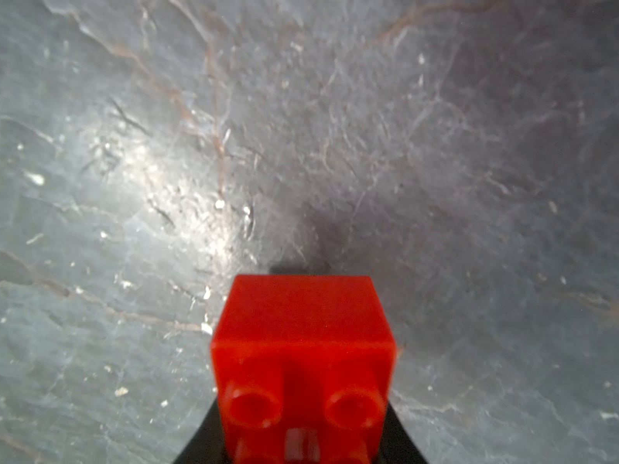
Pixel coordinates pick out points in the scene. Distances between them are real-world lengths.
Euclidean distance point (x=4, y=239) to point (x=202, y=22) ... 0.10 metres
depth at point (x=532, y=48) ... 0.07 metres
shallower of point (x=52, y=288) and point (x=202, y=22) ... point (x=202, y=22)
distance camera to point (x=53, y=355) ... 0.10 metres
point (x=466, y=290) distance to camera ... 0.10 metres
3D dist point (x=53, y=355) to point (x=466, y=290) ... 0.17 metres
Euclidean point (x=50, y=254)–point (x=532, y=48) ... 0.16 metres
